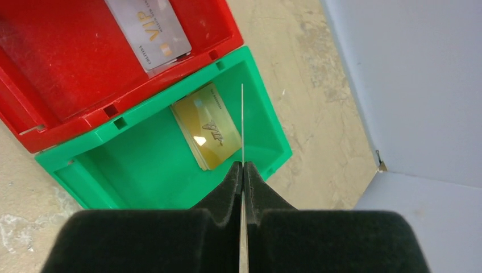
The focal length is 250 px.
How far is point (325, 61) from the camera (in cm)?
40.1
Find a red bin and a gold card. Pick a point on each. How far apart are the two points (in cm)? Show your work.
Red bin: pixel (74, 79), depth ≈ 20.7 cm
Gold card: pixel (199, 110), depth ≈ 26.9 cm
Gap across the image ≈ 9.7 cm
Depth gap = 26.9 - 20.7 = 6.2 cm
Total distance = √(gap across the image² + depth gap²) = √(9.7² + 6.2²) = 11.5 cm
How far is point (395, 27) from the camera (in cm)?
36.7
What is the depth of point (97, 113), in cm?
15.6
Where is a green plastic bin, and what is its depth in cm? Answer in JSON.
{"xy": [124, 167], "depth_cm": 23.6}
